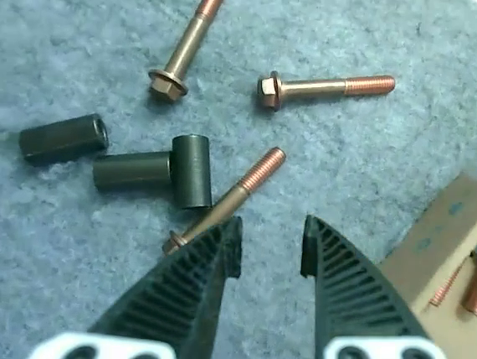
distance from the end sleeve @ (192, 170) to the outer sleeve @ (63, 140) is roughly 60 millimeters
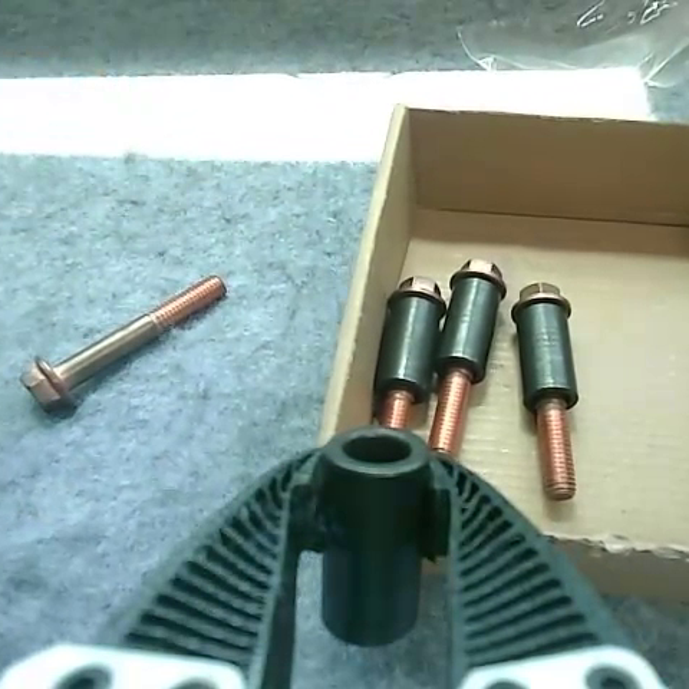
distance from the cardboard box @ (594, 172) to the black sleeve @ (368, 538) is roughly 185 millimeters
